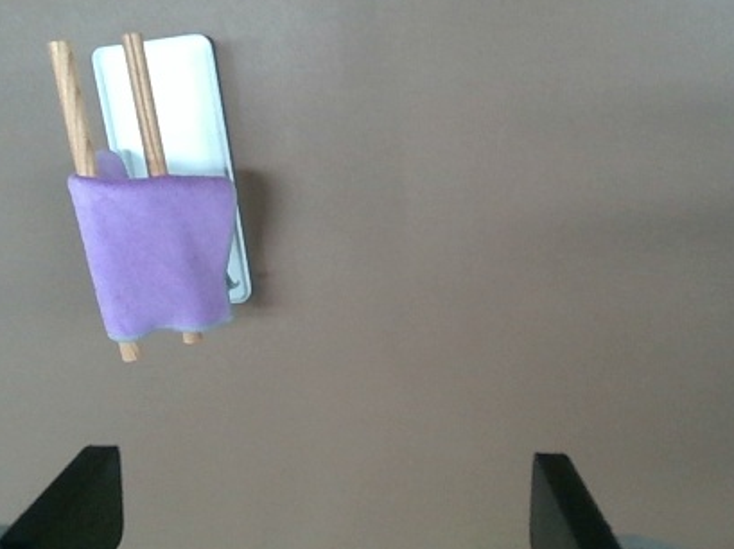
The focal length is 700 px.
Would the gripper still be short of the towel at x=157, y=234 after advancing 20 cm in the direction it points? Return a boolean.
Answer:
True
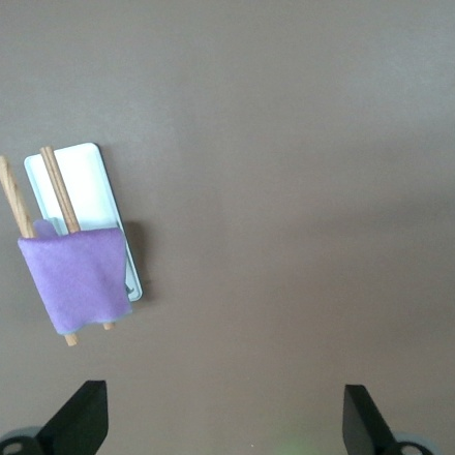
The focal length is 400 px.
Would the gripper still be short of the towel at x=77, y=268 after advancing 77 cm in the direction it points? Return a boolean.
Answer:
False
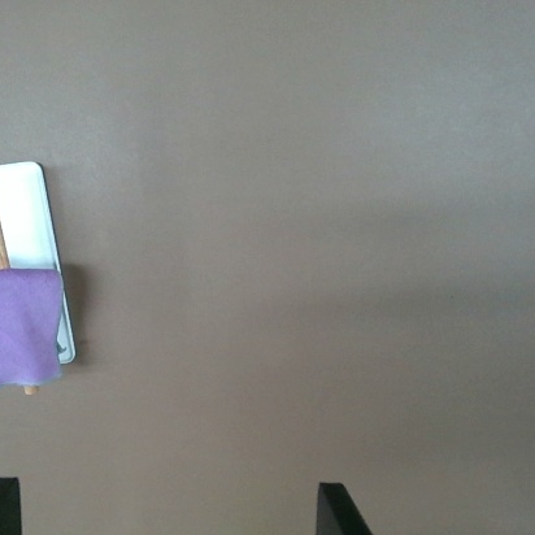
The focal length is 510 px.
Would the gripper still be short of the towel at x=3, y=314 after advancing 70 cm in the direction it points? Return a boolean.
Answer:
False
